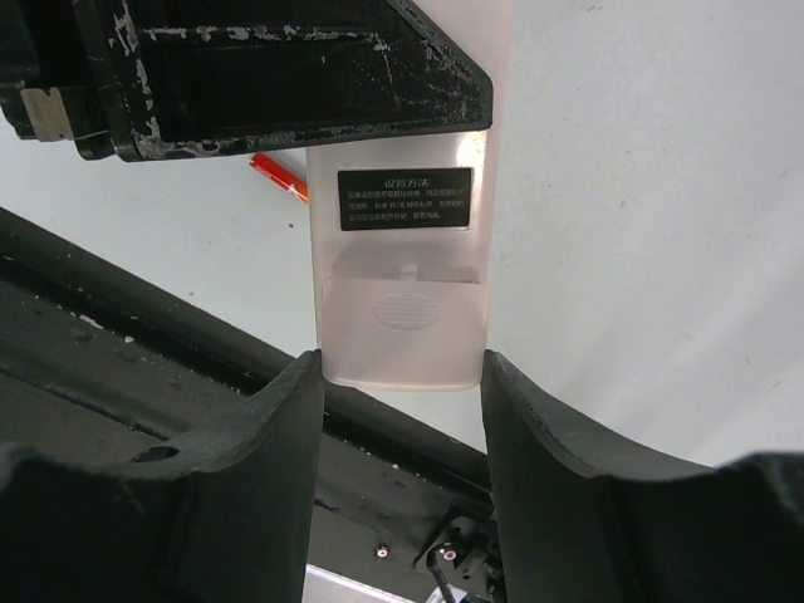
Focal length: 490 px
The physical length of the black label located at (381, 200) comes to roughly 3.5 cm.
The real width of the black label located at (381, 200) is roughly 1.5 cm.
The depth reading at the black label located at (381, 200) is 13.0 cm.
